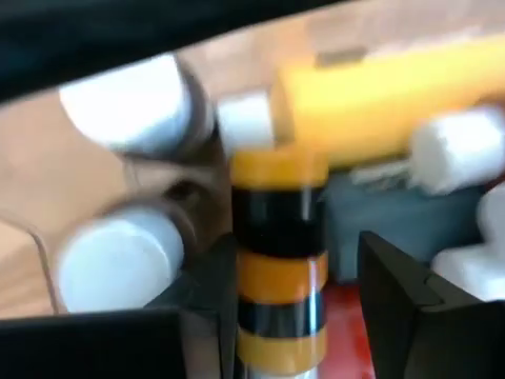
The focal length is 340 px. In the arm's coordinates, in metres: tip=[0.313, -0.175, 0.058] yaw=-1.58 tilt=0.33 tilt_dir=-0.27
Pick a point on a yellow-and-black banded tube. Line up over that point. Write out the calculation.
Yellow-and-black banded tube: pixel (277, 247)
Spot straight below the gripper: (294, 252)
Error right in the picture ≈ -0.007 m
Error up in the picture ≈ 0.003 m
Picture right, in the arm's axes = (cos(yaw), sin(yaw)) = (cos(-1.58), sin(-1.58)) = (-0.009, -1.000)
Picture up, in the arm's axes = (-sin(yaw), cos(yaw)) = (1.000, -0.009)
Move = error right · picture right + error up · picture up = -0.007 · (-0.009, -1.000) + 0.003 · (1.000, -0.009) = (0.003, 0.007) m
New position = tip + move = (0.313, -0.175) + (0.003, 0.007) = (0.316, -0.168) m
Distance to move = √(0.003² + 0.007²) = 0.008 m
Lined up to begin with (within 0.02 m)? 0.008 < 0.02, so yes
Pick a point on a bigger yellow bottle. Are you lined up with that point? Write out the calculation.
Bigger yellow bottle: pixel (429, 73)
Spot straight below the gripper: (294, 252)
Error right in the picture ≈ 0.048 m
Error up in the picture ≈ 0.059 m
Picture right, in the arm's axes = (cos(yaw), sin(yaw)) = (cos(-1.58), sin(-1.58)) = (-0.009, -1.000)
Picture up, in the arm's axes = (-sin(yaw), cos(yaw)) = (1.000, -0.009)
Move = error right · picture right + error up · picture up = 0.048 · (-0.009, -1.000) + 0.059 · (1.000, -0.009) = (0.059, -0.049) m
New position = tip + move = (0.313, -0.175) + (0.059, -0.049) = (0.372, -0.224) m
Distance to move = √(0.059² + (-0.049)²) = 0.077 m
Lined up (within 0.02 m)? 0.077 ≥ 0.02, so no
